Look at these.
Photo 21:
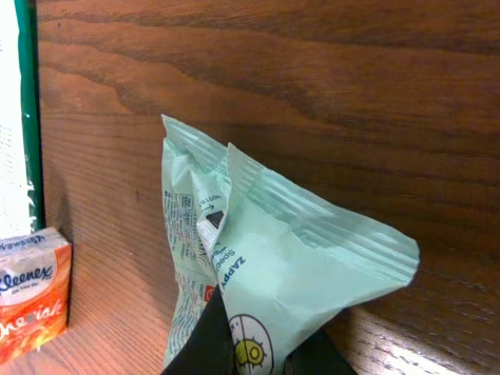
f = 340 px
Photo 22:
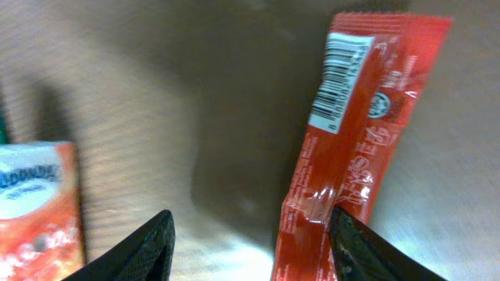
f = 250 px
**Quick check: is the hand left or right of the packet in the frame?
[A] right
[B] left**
[B] left

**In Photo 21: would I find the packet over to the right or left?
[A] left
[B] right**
[A] left

